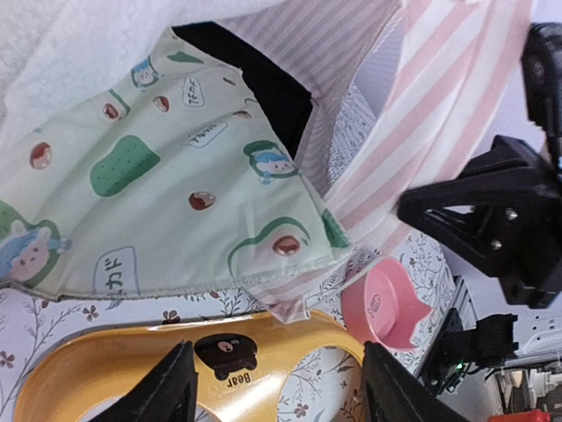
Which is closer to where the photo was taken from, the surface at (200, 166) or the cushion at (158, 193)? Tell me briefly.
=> The cushion at (158, 193) is the nearer one.
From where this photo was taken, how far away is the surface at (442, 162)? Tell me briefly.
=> 5.3 in, roughly.
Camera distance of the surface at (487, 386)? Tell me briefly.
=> It's roughly 21.8 in from the lens.
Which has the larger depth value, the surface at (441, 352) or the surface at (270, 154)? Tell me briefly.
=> My answer is the surface at (441, 352).
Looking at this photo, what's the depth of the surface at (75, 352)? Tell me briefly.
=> That's 6.6 in.
